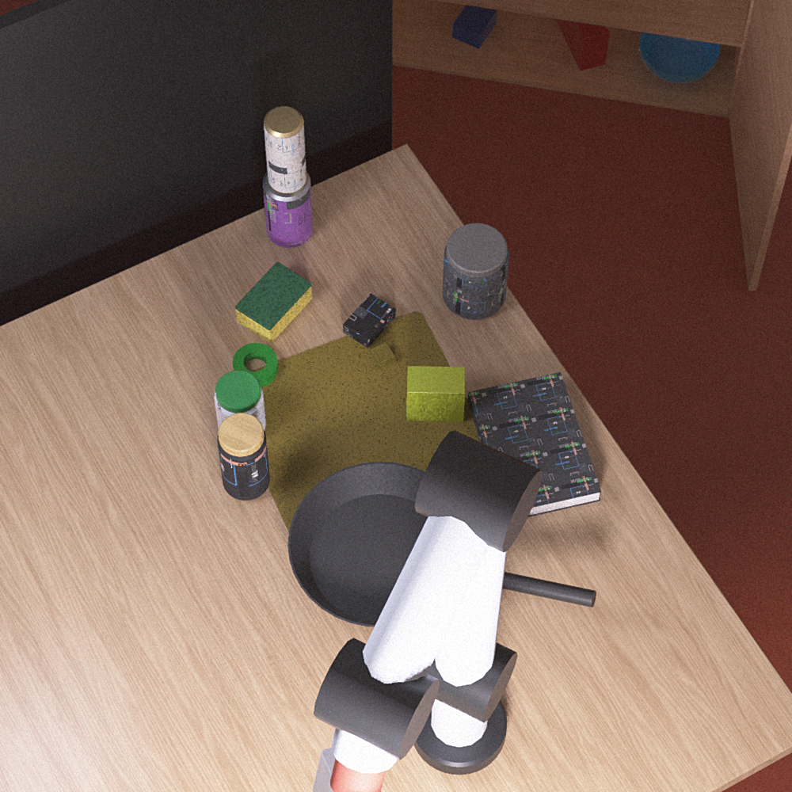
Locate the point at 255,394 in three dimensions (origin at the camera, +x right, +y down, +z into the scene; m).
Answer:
(-0.185, -0.002, 2.911)

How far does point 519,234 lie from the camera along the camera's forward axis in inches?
162.02

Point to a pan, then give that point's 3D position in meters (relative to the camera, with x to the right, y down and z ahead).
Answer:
[373,542], at (-0.030, 0.193, 2.907)

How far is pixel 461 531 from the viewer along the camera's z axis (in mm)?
2212

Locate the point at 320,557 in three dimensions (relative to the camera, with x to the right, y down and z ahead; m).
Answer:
(-0.099, 0.211, 2.896)

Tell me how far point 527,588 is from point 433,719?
0.720 feet

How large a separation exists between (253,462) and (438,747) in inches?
17.26

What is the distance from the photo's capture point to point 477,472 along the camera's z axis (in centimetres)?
220.0

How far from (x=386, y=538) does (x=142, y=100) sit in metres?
0.669

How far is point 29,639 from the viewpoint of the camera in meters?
2.840

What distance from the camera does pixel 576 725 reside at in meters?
2.783

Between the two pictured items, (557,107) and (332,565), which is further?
(557,107)

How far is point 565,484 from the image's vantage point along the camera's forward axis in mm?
2928

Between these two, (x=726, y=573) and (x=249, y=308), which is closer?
(x=249, y=308)

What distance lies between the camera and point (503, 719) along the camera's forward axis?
2.749 meters

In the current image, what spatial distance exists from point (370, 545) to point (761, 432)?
3.977ft

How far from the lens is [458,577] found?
2.225 metres

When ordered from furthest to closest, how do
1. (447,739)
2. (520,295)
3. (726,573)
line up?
(520,295), (726,573), (447,739)
